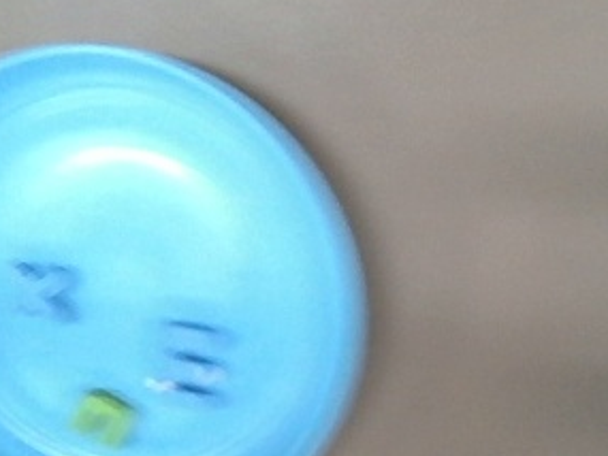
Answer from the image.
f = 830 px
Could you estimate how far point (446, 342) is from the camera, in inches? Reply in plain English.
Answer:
Point (446, 342) has a depth from the camera of 13.0 inches.
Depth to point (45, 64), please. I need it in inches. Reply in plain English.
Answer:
The camera sees point (45, 64) at a depth of 12.3 inches.
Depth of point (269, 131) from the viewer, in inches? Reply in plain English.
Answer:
The depth of point (269, 131) is 11.7 inches.
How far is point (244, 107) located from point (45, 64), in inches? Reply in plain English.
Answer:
The distance of point (244, 107) from point (45, 64) is about 3.0 inches.
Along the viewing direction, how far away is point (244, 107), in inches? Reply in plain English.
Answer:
Point (244, 107) has a depth from the camera of 11.7 inches.
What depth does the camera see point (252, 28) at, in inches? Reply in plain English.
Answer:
Point (252, 28) appears at a camera distance of 12.6 inches.
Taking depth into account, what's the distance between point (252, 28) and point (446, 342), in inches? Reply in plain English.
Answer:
The distance of point (252, 28) from point (446, 342) is about 5.7 inches.
